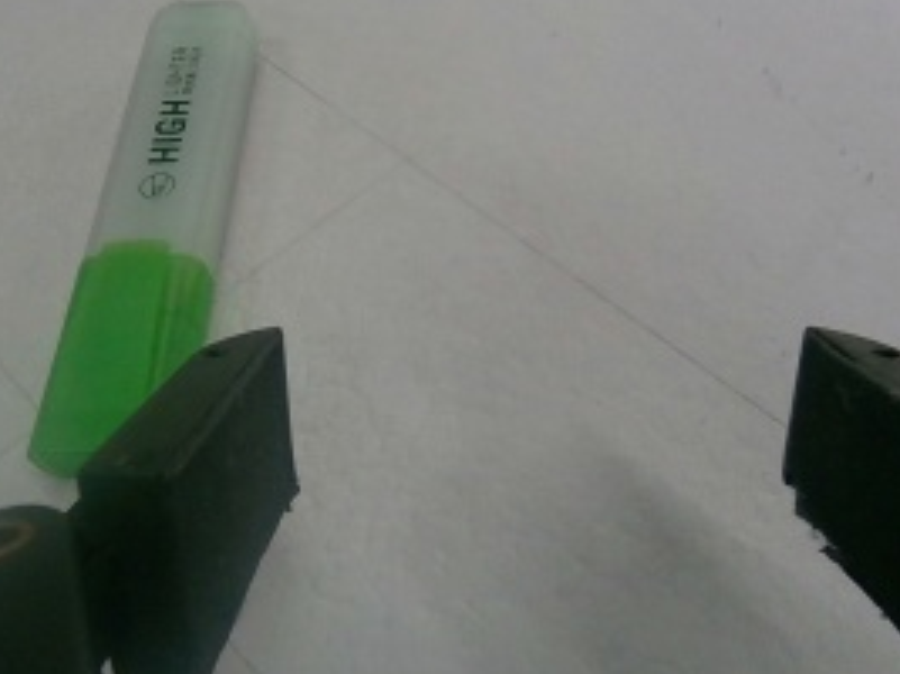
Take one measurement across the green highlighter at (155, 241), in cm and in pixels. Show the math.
Actual size ≈ 2.3 cm
Endpoints: (96, 224), (215, 259)
Size in pixels = sqrt((215 - 96)^2 + (259 - 224)^2) = 124 px
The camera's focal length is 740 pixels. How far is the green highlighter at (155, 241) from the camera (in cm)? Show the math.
Distance from the camera = focal length * actual size / size in pixels = 740 * 2.3 / 124 = 13.7 cm
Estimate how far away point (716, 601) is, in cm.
12.1
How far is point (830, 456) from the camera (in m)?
0.088
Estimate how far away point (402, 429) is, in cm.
13.5
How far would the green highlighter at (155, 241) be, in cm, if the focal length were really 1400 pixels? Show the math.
Distance from the camera = focal length * actual size / size in pixels = 1400 * 2.3 / 124 = 26.0 cm
